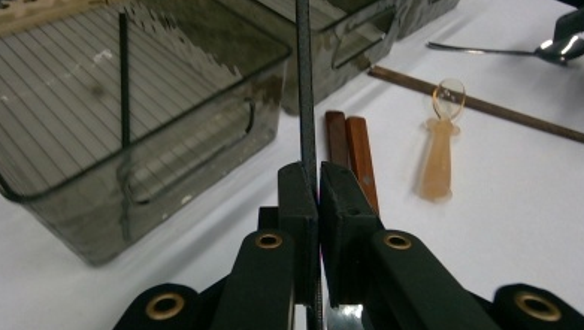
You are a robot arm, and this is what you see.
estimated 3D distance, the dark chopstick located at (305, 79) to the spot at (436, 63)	28 cm
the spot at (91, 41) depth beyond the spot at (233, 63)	5 cm
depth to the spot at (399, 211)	23 cm
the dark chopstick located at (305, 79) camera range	12 cm
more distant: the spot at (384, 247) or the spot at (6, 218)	the spot at (6, 218)
